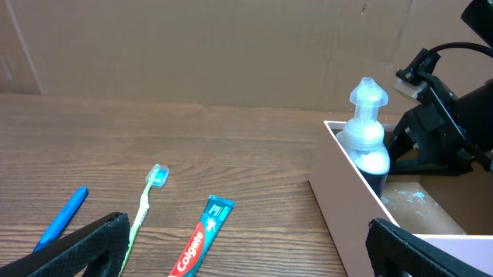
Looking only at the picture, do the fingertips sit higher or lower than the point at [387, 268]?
higher

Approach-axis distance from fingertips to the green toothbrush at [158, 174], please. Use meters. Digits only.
0.229

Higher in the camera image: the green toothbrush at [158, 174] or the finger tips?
the green toothbrush at [158, 174]

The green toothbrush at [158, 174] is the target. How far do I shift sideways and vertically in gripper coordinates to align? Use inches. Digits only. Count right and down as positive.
[-5.0, 5.1]

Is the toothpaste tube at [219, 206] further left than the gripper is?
yes

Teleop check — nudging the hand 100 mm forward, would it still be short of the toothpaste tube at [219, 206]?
yes

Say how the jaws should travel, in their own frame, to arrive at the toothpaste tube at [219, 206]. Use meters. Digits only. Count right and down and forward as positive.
[-0.034, 0.142, 0.174]

